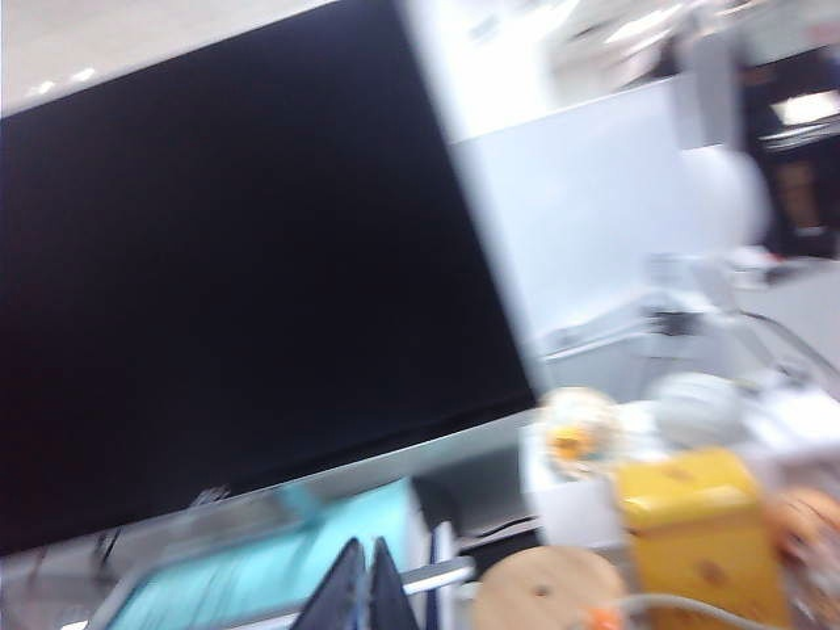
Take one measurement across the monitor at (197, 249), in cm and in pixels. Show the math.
Actual size ≈ 29.9 cm
Endpoints: (142, 70), (270, 484)
Size in the image = √((270 - 142)² + (484 - 70)²) = 433 px
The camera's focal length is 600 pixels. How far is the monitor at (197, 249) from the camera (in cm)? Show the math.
Distance = focal length · actual size / size in the image = 600 · 29.9 / 433 = 41.4 cm
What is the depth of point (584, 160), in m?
0.643
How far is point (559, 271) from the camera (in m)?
0.671
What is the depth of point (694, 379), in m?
0.457
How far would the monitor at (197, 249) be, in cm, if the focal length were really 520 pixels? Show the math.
Distance = focal length · actual size / size in the image = 520 · 29.9 / 433 = 35.9 cm
